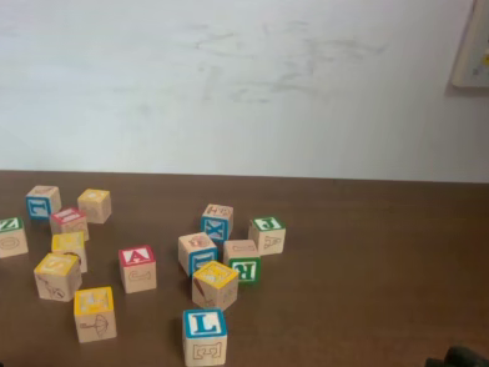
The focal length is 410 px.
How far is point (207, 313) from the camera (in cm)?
30.9
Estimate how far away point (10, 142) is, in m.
0.617
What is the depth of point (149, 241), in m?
0.459
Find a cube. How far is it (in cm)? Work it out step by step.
Pixel: (202, 322)
Endpoints: (204, 310), (206, 366)
Apparent size = sqrt((206 - 204)^2 + (366 - 310)^2) = 56 px
True size: about 4.2 cm
Depth = focal length * true size / apparent size = 410 * 4.2 / 56 = 30.8 cm
